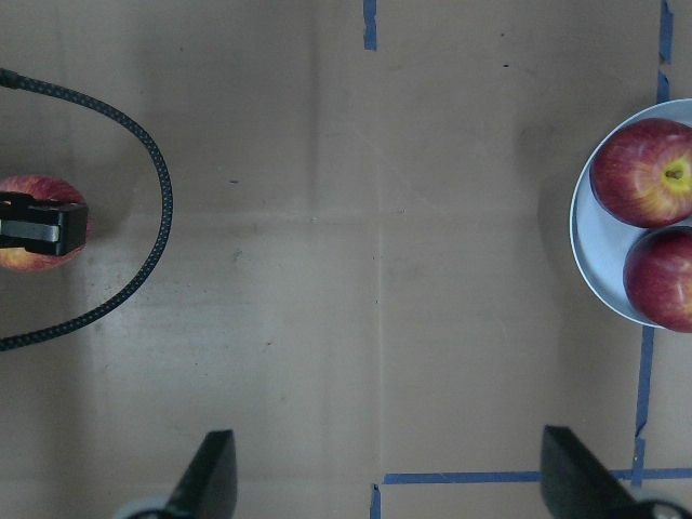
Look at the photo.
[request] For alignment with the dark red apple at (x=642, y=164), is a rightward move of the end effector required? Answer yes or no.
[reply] Yes
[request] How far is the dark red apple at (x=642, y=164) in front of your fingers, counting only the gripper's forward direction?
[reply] 0.194 m
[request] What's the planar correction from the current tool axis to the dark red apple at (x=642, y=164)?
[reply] Right by 0.187 m; up by 0.104 m
